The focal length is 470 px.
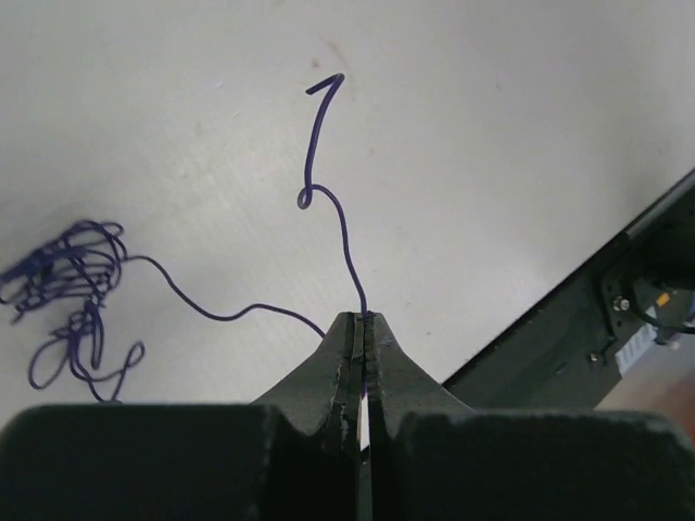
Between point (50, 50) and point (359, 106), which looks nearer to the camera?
point (50, 50)

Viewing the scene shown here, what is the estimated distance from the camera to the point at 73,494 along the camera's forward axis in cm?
3.1

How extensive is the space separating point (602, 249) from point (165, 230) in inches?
14.50

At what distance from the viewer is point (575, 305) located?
41.1cm

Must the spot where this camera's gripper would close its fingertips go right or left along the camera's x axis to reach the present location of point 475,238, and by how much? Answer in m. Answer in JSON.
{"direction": "right", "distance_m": 0.090}

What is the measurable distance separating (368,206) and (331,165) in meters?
0.036

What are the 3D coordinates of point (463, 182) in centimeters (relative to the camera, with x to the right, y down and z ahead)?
(8.2, -5.6, 33.7)

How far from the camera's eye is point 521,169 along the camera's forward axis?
36.0 centimetres

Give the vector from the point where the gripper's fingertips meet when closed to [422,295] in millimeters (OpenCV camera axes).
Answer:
(49, 6, 184)

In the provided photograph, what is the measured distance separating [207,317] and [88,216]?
8.0 cm

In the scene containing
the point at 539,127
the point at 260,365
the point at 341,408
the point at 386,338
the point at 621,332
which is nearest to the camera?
the point at 341,408

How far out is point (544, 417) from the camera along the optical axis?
33 millimetres

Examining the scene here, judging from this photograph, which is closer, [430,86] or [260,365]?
[260,365]

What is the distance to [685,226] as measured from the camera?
441mm

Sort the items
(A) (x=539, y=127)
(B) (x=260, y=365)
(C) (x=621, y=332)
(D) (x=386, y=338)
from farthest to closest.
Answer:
(C) (x=621, y=332) → (A) (x=539, y=127) → (B) (x=260, y=365) → (D) (x=386, y=338)

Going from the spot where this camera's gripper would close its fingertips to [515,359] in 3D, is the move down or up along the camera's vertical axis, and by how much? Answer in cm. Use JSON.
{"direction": "down", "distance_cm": 6.3}

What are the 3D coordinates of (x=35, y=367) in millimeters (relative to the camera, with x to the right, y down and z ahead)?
(-154, 53, 237)

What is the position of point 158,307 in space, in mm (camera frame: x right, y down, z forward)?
(-102, 25, 258)

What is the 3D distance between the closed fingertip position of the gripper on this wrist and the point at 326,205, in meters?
0.154

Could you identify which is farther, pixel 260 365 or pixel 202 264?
pixel 260 365

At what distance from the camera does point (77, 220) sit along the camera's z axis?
0.776ft

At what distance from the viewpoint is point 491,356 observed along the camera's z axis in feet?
1.223

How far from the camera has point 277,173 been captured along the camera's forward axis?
277 millimetres

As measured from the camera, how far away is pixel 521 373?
39.3cm

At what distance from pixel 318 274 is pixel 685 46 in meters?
0.422

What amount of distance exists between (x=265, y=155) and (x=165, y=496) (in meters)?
0.255

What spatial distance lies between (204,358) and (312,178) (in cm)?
12.2
